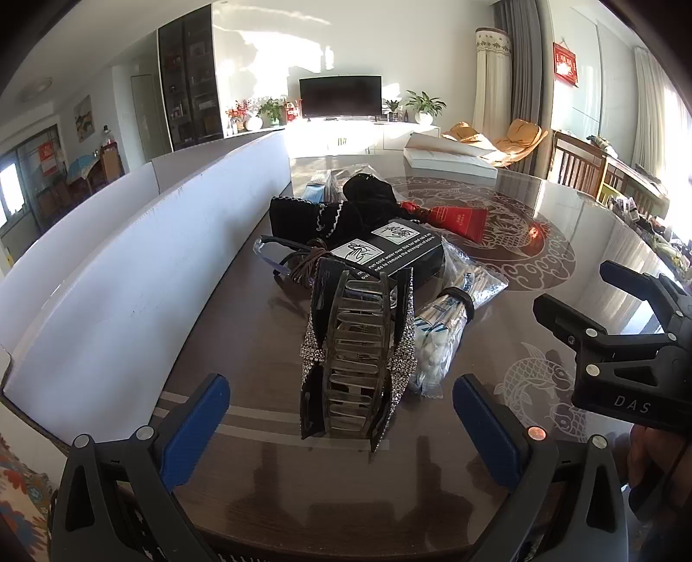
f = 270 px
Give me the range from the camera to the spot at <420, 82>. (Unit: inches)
81.6in
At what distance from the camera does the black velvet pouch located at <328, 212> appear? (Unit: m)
0.212m
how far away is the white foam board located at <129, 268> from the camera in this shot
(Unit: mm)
119mm
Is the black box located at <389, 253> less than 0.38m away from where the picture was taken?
yep
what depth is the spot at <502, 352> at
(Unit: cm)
16.2cm
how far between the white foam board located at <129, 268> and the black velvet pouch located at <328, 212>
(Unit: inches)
6.1in
